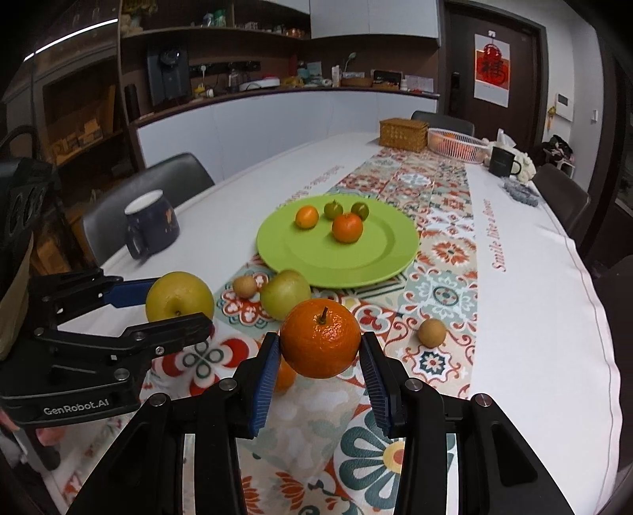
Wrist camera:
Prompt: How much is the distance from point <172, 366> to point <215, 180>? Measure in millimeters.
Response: 1111 mm

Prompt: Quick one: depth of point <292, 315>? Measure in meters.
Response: 0.116 m

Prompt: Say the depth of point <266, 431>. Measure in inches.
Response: 6.3 in

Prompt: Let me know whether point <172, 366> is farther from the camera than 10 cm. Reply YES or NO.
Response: YES

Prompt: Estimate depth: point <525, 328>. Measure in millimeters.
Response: 208 mm

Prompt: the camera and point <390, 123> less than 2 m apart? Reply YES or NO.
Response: YES

